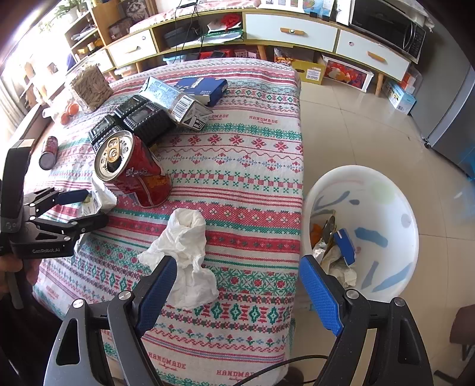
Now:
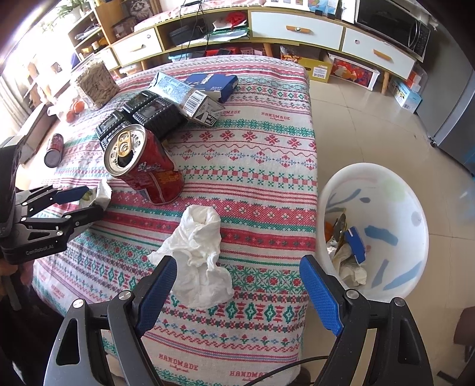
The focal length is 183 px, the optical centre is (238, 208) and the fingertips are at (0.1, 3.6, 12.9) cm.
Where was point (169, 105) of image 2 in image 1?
[158, 110]
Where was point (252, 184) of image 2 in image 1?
[237, 187]
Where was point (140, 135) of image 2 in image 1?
[128, 142]
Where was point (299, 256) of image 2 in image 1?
[282, 258]
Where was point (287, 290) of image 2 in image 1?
[271, 291]
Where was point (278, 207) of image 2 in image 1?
[262, 210]
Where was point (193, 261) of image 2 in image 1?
[179, 263]
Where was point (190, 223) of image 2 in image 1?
[176, 226]
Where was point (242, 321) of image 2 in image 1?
[227, 321]
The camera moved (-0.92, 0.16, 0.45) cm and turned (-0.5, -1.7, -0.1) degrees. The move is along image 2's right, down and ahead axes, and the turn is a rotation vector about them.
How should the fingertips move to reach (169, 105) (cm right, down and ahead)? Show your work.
Same point in image 1: (158, 110)
Lens distortion: too large to triangulate
Depth ≈ 17.9 cm
Right of the camera ≈ -8.1 cm
Down from the camera ≈ -12.2 cm
Offset = (right, down, depth) − fingertips = (-8.1, -12.2, 17.9) − (0.1, 3.6, 12.9) = (-8.2, -15.8, 5.0) cm
Would closing now pinch that exact spot? no
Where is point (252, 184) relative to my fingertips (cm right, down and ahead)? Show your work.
Same point in image 1: (237, 187)
Lens distortion: too large to triangulate
Depth ≈ 18.9 cm
Right of the camera = (x − centre x) × depth ÷ focal length = (252 − 238) × 18.9 ÷ 183 = 1.4 cm
Down from the camera = (y − centre y) × depth ÷ focal length = (184 − 208) × 18.9 ÷ 183 = -2.5 cm
Offset = (right, down, depth) − fingertips = (1.4, -2.5, 18.9) − (0.1, 3.6, 12.9) = (1.3, -6.1, 6.0) cm
Would closing now pinch that exact spot? no
